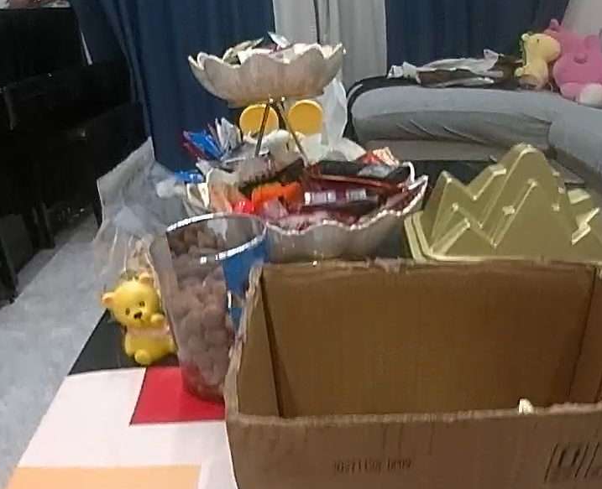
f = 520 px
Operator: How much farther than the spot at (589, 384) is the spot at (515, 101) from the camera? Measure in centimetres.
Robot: 160.5
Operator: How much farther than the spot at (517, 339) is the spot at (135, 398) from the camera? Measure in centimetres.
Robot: 11.9
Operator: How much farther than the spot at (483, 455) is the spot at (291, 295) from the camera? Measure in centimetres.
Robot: 14.0
